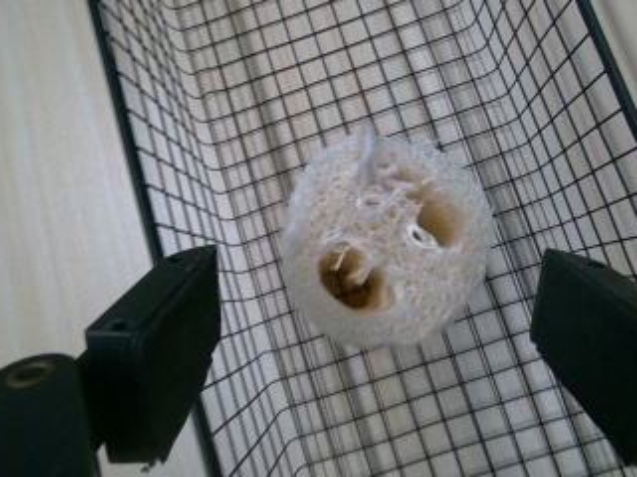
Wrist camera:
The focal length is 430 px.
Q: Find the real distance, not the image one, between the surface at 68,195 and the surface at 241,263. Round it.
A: 10 centimetres.
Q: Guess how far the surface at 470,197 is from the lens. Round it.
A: 12 centimetres.
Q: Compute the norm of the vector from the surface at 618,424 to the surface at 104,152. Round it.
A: 24 centimetres.
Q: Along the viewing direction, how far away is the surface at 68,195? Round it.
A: 23 centimetres.
